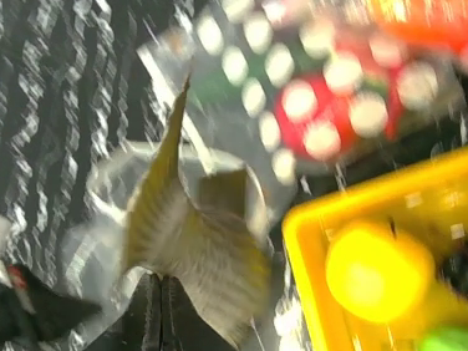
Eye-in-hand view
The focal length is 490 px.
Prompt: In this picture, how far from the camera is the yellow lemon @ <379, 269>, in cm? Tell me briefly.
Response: I'd estimate 36.1 centimeters.

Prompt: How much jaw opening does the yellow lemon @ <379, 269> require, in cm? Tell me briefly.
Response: My estimate is 7.7 centimeters.

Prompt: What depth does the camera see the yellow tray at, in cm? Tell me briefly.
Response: Its depth is about 39.6 centimeters.

